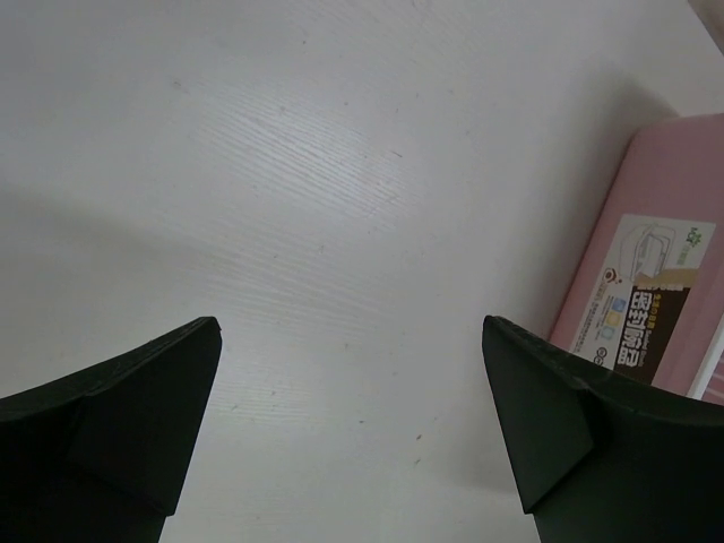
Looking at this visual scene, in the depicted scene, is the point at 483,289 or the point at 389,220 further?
the point at 483,289

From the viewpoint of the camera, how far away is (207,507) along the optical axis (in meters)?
0.32

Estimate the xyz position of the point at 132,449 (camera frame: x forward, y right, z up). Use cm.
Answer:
(9.6, -5.1, -3.8)

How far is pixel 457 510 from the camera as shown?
463 millimetres

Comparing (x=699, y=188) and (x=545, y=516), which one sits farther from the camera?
(x=699, y=188)

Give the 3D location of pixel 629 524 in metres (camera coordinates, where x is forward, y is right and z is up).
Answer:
(0.072, 0.044, -0.041)

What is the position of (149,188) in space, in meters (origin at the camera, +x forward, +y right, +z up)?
(0.247, -0.121, 0.050)

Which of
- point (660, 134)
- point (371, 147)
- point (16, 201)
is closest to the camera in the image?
point (16, 201)

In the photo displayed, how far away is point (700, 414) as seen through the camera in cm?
6.7

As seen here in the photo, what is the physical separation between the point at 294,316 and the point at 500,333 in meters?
0.20

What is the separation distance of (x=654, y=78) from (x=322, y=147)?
37.1 centimetres

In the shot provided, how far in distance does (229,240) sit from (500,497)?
422 mm

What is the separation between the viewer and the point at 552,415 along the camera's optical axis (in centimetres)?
9.5

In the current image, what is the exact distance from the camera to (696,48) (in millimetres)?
460

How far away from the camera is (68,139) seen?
0.731ft

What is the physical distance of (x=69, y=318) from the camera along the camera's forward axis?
245 mm

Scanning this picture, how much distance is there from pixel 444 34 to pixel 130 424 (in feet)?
1.03

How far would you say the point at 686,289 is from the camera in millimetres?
353

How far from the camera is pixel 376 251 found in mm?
332

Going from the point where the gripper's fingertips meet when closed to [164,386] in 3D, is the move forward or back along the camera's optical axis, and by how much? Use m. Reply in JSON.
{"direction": "back", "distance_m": 0.038}

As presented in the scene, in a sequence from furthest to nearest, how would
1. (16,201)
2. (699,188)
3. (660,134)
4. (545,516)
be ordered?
(660,134)
(699,188)
(16,201)
(545,516)

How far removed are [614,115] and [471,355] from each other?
10.64 inches

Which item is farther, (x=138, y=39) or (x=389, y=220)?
(x=389, y=220)

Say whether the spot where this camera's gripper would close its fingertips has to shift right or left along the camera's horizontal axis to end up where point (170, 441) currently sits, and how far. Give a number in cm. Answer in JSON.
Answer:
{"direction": "left", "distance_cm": 4.5}

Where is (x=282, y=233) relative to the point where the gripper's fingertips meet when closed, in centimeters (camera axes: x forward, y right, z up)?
(14.2, -4.9, 4.5)

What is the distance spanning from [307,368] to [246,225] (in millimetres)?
116

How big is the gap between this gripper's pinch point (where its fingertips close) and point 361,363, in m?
0.21
